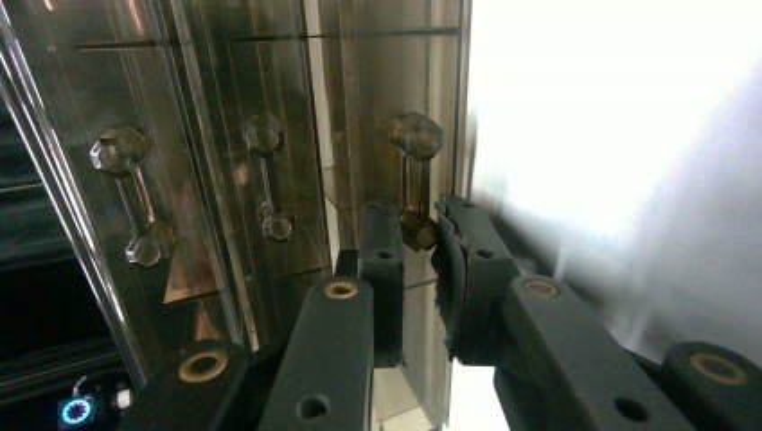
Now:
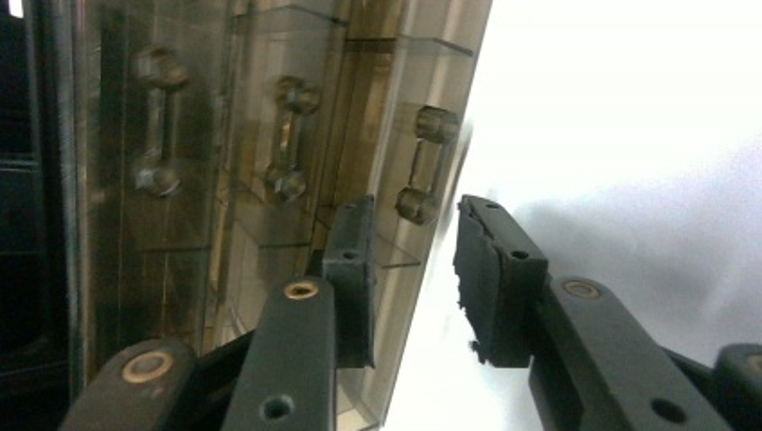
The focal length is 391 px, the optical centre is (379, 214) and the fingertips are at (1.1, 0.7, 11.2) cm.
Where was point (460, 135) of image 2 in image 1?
[466, 132]
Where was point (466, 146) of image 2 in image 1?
[474, 143]
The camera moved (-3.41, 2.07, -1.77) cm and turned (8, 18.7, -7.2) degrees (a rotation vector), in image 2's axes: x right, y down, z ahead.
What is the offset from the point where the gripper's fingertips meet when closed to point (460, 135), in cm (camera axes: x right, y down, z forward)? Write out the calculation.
In image 1: (466, 132)
Lens distortion: small
Without the rotation = (466, 132) rotated by (-8, -18.7, 7.2) degrees = (342, 192)
Shift in x = 342 - 460 = -118 px
Pixels from centre = 342 - 379 = -37 px
Depth = (focal length * move right - pixels from centre * move ahead) / shift = (391 * (-3.41) - (-37) * (-1.77)) / (-118) = (-1333.31 - 65.49) / (-118) = -1398.8 / (-118) = 11.9 cm
Right of the camera = (x - centre x) * depth / focal length = (460 - 379) * 11.9 / 391 = 2.5 cm
Down from the camera = (y - centre y) * depth / focal length = (135 - 214) * 11.9 / 391 = -2.4 cm
From the fingertips = (right, down, depth) - fingertips = (2.5, -2.4, 11.9) - (1.1, 0.7, 11.2) = (1.4, -3.1, 0.7) cm
Between the fingers? no
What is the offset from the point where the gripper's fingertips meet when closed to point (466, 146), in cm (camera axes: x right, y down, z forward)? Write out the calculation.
In image 1: (474, 143)
Lens distortion: small
Without the rotation = (474, 143) rotated by (-8, -18.7, 7.2) degrees = (349, 204)
Shift in x = 349 - 466 = -117 px
Pixels from centre = 349 - 379 = -30 px
Depth = (focal length * move right - pixels from centre * move ahead) / shift = (391 * (-3.41) - (-30) * (-1.77)) / (-117) = (-1333.31 - 53.1) / (-117) = -1386.41 / (-117) = 11.8 cm
Right of the camera = (x - centre x) * depth / focal length = (466 - 379) * 11.8 / 391 = 2.6 cm
Down from the camera = (y - centre y) * depth / focal length = (146 - 214) * 11.8 / 391 = -2.1 cm
From the fingertips = (right, down, depth) - fingertips = (2.6, -2.1, 11.8) - (1.1, 0.7, 11.2) = (1.5, -2.8, 0.6) cm
Between the fingers? no
